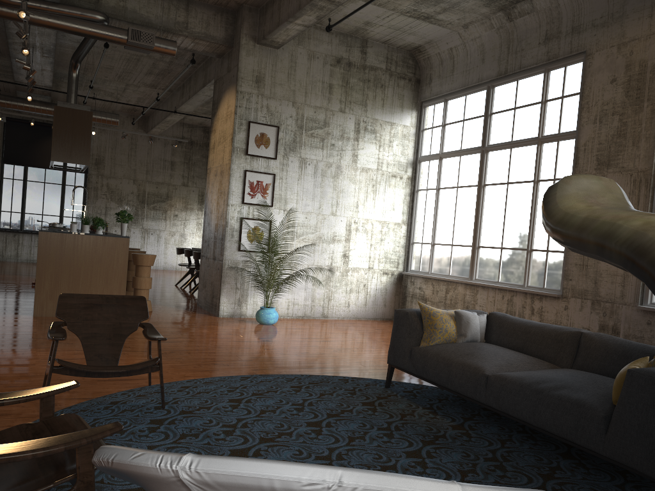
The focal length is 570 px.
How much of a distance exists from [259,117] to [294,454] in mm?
7153

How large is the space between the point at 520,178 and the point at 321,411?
5680 mm

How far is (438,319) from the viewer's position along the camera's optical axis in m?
5.32

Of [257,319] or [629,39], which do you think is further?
[257,319]

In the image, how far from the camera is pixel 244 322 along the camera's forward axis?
932 centimetres

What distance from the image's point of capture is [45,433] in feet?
9.06

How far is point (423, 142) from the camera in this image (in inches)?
437

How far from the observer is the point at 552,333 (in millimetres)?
5000

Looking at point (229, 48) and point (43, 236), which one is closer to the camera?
point (43, 236)

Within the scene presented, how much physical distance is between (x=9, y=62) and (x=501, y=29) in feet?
39.2

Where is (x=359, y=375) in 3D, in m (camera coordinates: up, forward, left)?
(-1.22, 6.18, -0.35)

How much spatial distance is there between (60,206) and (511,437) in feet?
58.0

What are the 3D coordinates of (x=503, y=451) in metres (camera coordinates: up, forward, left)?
(-1.37, 4.14, -1.29)

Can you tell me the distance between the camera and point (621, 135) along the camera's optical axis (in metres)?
7.22

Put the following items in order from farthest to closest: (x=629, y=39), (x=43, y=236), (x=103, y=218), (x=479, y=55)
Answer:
(x=103, y=218)
(x=479, y=55)
(x=43, y=236)
(x=629, y=39)

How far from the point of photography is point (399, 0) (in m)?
8.84

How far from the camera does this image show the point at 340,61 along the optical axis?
34.0ft

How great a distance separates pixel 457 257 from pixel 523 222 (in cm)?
160

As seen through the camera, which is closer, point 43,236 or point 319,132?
point 43,236

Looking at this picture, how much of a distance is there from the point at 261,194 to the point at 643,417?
7546 millimetres

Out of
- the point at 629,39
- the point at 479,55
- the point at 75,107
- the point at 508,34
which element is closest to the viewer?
the point at 629,39

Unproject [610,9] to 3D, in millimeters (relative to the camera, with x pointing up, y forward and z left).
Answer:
(3353, 7465, -3727)

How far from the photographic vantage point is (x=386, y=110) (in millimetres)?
10872
